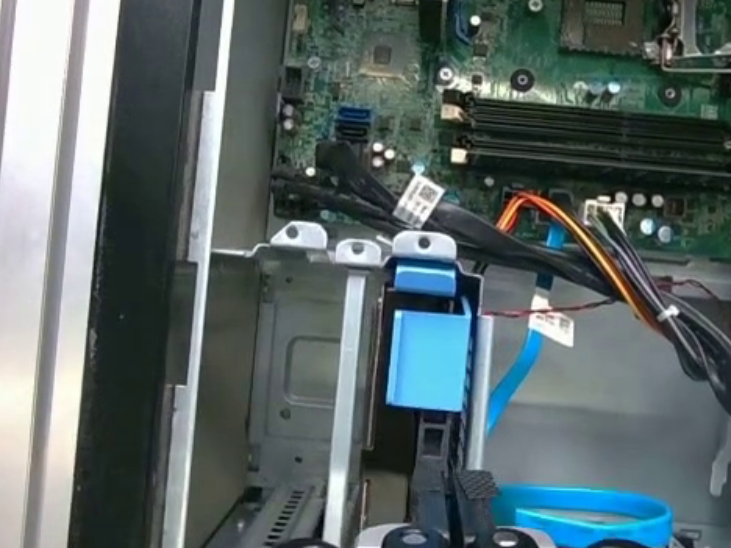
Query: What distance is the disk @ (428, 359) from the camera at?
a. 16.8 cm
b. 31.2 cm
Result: a
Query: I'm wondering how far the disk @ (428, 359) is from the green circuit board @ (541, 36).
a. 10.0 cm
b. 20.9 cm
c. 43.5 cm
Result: b
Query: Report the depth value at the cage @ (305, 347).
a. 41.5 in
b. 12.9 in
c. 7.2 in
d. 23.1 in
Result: b
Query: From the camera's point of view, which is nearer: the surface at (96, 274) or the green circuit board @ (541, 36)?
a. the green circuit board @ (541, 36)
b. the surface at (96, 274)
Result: b
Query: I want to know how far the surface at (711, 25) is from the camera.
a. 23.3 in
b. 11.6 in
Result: b
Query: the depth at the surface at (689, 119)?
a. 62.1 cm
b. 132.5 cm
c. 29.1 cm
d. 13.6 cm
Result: c
